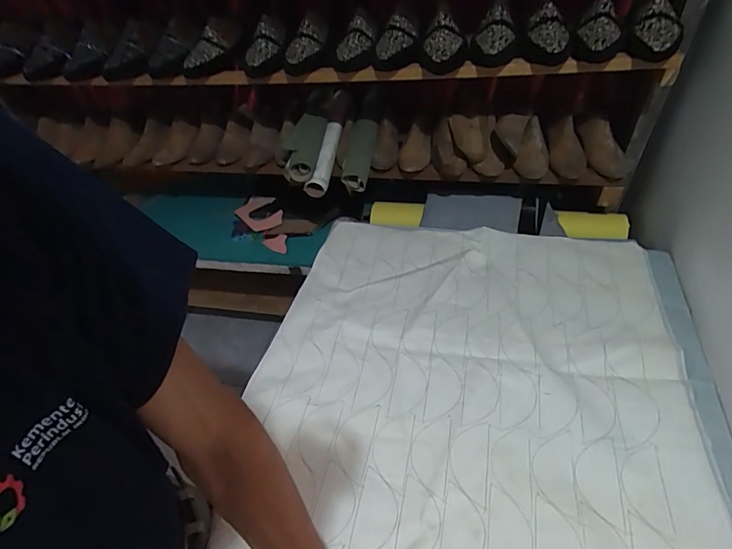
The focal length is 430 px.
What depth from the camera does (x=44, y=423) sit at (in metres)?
0.219

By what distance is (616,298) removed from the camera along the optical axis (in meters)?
0.779

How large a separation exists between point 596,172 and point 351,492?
33.35 inches

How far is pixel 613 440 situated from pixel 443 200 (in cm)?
70.5

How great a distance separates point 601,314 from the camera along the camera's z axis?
0.762 meters

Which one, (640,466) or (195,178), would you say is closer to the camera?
(640,466)

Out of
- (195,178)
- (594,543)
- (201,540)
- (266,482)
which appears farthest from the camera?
(195,178)

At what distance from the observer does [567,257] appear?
0.855 meters

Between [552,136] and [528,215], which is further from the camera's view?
[528,215]

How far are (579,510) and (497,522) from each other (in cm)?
10.5

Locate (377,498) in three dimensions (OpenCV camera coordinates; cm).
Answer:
(1.6, 30.4, 58.5)

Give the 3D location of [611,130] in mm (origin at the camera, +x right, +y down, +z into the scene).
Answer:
(560, -328, 982)

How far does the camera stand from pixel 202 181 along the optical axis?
1384 millimetres

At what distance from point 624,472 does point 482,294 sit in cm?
35.5

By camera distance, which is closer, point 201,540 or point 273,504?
point 273,504

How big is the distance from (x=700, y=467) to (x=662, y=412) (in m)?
0.080

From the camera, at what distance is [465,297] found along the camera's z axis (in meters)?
0.817

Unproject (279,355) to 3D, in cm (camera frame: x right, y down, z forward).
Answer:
(-15.1, 14.1, 75.0)

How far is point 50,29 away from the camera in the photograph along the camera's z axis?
3.237 feet

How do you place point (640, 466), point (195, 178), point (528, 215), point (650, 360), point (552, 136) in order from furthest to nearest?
point (195, 178) > point (528, 215) > point (552, 136) > point (650, 360) > point (640, 466)

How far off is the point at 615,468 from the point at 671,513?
7.3 cm

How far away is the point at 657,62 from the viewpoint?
0.754 meters

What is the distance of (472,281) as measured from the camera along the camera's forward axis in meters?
0.844
